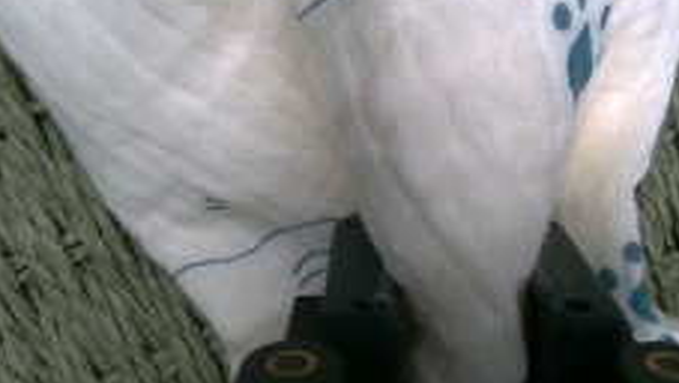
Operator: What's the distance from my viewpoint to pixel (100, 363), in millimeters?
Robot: 122
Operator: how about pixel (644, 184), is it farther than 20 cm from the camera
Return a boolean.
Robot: false
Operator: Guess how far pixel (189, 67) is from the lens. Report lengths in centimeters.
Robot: 9.1
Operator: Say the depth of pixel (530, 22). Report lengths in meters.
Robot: 0.077
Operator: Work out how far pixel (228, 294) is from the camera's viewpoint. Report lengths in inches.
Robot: 3.8
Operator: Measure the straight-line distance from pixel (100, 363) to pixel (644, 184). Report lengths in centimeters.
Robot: 10.6
